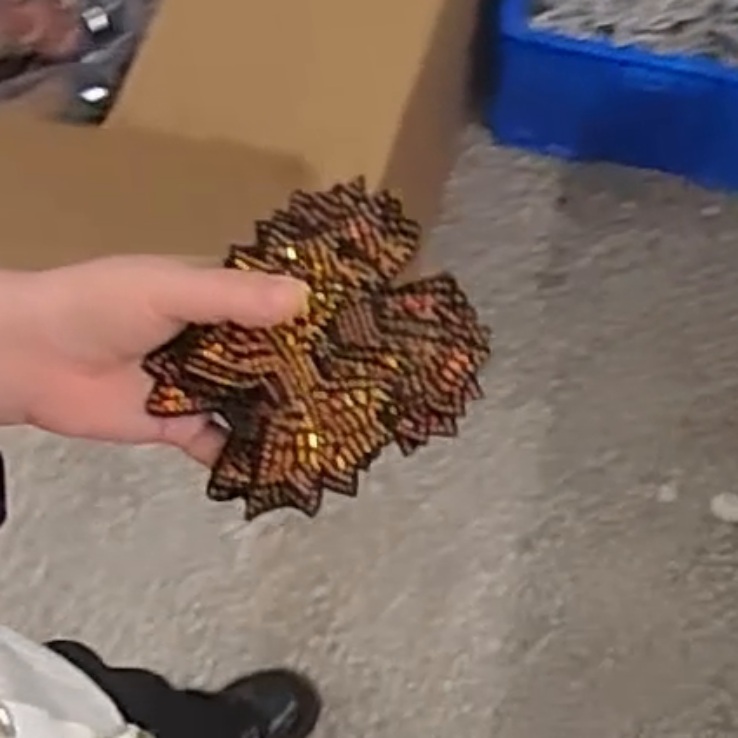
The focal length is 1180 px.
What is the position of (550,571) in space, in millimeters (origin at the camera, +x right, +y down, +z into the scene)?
(213, 238, 1369)

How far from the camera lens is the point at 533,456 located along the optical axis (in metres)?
1.420

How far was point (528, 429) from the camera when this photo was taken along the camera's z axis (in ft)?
4.701

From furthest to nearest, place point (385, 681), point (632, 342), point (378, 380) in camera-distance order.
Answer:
point (632, 342) > point (385, 681) > point (378, 380)

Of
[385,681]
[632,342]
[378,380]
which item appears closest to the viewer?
[378,380]

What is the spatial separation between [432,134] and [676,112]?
32.7cm

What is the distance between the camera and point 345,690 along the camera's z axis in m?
1.311

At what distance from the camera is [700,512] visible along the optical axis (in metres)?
1.389

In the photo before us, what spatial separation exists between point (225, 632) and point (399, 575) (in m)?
0.210

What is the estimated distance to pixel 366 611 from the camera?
134.8cm

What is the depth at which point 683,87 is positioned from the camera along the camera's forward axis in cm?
141.2

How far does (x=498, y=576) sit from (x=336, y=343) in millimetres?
984

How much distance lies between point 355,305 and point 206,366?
0.063 meters

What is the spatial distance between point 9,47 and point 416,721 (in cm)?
82.5

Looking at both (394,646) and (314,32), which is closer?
(394,646)

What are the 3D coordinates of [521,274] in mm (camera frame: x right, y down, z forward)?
(198, -123, 1535)

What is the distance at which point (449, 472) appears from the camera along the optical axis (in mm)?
1410

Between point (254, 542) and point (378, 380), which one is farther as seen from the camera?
point (254, 542)

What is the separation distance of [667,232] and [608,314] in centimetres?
14.4

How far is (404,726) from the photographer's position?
1.293 meters

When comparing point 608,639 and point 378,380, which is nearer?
point 378,380

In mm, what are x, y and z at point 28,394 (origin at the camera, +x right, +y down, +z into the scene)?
(-124, 10, 435)

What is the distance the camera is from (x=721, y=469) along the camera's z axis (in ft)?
4.628
